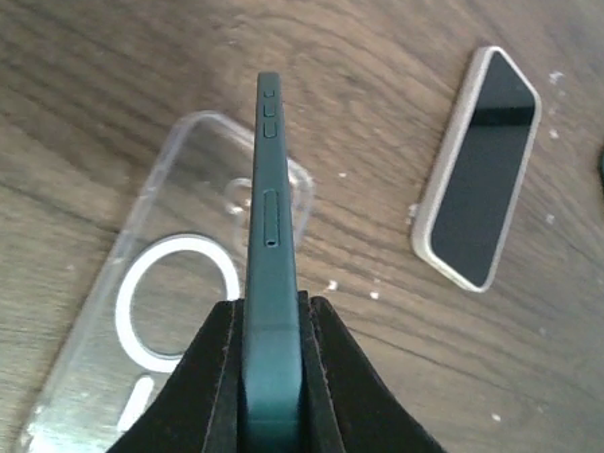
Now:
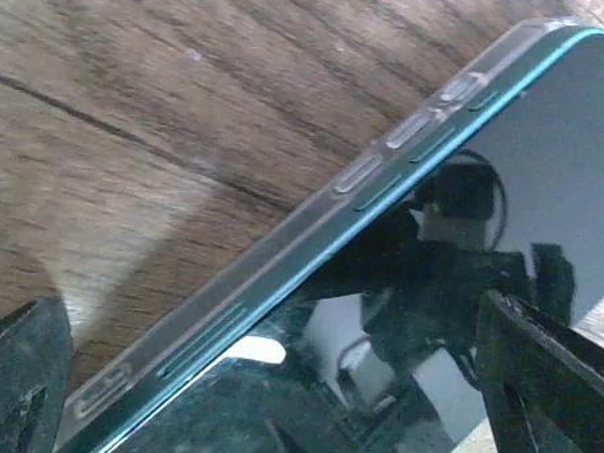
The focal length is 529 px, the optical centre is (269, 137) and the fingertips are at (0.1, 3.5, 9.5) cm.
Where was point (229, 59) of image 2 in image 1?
[36, 132]
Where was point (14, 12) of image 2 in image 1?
out of view
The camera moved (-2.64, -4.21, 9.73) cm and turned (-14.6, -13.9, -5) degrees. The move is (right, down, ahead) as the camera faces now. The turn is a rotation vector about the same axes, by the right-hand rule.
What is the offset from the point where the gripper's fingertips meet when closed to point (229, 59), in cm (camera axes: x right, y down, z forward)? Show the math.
Match in image 1: (36, 132)
Lens distortion: small
Without the rotation = (36, 132) rotated by (14.6, 13.9, 5) degrees = (179, -16)
Shift in y = -16 - 59 = -75 px
Pixels from centre = -16 - 137 = -153 px
Depth = (focal length × move down - pixels from centre × move ahead) / shift = (529 × (-4.21) - (-153) × 9.73) / (-75) = (-2227.09 - (-1488.69)) / (-75) = -738.4 / (-75) = 9.8 cm
Right of the camera = (x - centre x) × depth / focal length = (229 - 269) × 9.8 / 529 = -0.7 cm
Down from the camera = (y - centre y) × depth / focal length = (59 - 137) × 9.8 / 529 = -1.4 cm
Offset = (right, down, depth) - fingertips = (-0.7, -1.4, 9.8) - (0.1, 3.5, 9.5) = (-0.8, -4.9, 0.3) cm
Would the fingertips close on that exact spot? no
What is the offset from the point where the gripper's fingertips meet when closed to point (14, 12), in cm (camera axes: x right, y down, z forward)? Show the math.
Match in image 1: out of view, so can't triangulate
Depth by eye ≈ 8.3 cm
Right of the camera = (x - centre x) × depth / focal length = (14 - 269) × 8.3 / 529 = -4.0 cm
Down from the camera = (y - centre y) × depth / focal length = (12 - 137) × 8.3 / 529 = -2.0 cm
Offset = (right, down, depth) - fingertips = (-4.0, -2.0, 8.3) - (0.1, 3.5, 9.5) = (-4.1, -5.5, -1.2) cm
Would the fingertips close on that exact spot? no
